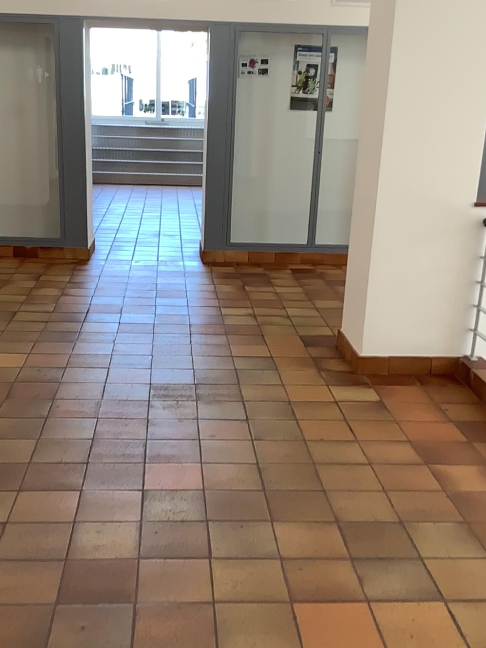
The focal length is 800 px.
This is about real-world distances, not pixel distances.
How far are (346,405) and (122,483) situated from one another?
4.77 ft

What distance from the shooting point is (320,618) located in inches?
99.0

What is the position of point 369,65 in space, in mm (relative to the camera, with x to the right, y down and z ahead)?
(682, -1403, 4356)

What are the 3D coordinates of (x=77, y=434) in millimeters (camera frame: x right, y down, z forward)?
(-788, 528, 3751)

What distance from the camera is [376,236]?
455 centimetres

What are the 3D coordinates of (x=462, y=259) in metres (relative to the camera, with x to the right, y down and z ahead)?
(1.27, -0.37, 4.67)

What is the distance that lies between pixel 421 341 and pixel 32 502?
2.59 m

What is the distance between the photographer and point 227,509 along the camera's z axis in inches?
125

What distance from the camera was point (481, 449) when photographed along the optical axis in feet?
12.5

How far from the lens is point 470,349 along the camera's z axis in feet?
15.7

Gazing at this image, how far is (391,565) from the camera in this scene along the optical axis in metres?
2.82

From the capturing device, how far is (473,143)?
445 cm

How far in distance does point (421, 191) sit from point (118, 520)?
2.56m

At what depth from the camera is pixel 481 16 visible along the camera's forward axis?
4253 millimetres

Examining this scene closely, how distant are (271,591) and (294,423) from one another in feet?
4.76

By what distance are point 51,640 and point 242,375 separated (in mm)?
2473

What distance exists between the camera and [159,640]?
2372mm
